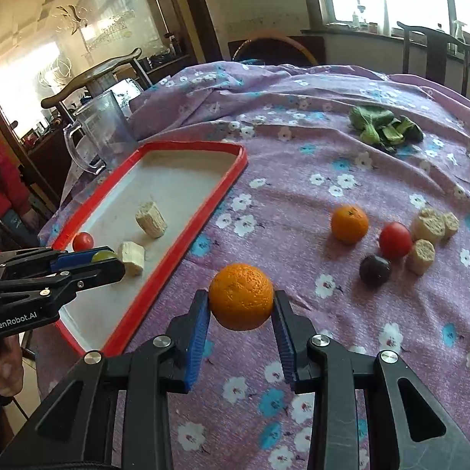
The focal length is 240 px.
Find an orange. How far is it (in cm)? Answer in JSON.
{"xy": [241, 301], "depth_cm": 10.7}
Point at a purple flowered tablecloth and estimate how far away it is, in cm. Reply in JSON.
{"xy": [309, 164], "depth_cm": 28.6}
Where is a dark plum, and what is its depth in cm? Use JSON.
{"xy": [374, 270], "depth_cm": 16.4}
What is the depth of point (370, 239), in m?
0.202
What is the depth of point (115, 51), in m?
2.278
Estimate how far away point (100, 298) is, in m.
0.229
